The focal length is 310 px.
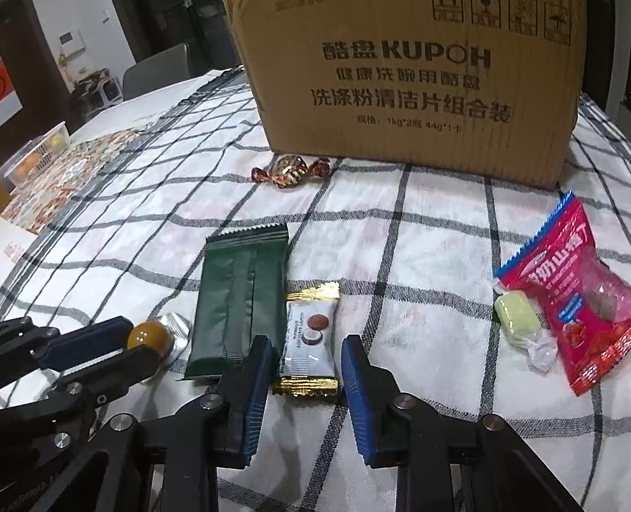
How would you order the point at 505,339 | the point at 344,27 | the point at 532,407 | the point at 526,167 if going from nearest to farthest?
the point at 532,407 < the point at 505,339 < the point at 344,27 < the point at 526,167

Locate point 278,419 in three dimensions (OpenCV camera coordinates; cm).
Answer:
(-1.5, 6.8, 11.4)

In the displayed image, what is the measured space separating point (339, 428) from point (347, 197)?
0.467 ft

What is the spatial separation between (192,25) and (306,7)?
72.63 inches

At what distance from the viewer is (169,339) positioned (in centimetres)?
14.2

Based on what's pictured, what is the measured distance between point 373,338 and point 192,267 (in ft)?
0.392

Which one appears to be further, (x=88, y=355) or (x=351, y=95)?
(x=351, y=95)

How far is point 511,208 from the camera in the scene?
0.546ft

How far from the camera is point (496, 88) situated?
136 millimetres

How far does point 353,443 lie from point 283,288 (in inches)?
3.19

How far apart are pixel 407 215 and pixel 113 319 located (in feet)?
0.589

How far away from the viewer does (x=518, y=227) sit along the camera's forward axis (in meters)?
0.155

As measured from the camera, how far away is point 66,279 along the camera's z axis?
0.207 meters

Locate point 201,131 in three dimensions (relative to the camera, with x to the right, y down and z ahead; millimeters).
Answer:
(-143, -158, 344)

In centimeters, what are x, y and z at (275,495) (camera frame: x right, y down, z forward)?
(-1.5, 9.4, 9.1)

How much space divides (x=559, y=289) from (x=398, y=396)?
0.286 ft

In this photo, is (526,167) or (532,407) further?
(526,167)

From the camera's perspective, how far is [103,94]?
4.999ft

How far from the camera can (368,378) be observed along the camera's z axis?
0.295ft

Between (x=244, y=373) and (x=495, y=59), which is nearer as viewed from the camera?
(x=244, y=373)

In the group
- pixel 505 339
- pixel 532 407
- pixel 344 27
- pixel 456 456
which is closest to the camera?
pixel 456 456

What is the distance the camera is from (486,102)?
0.480 feet

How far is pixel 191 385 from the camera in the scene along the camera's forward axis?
12.9 cm
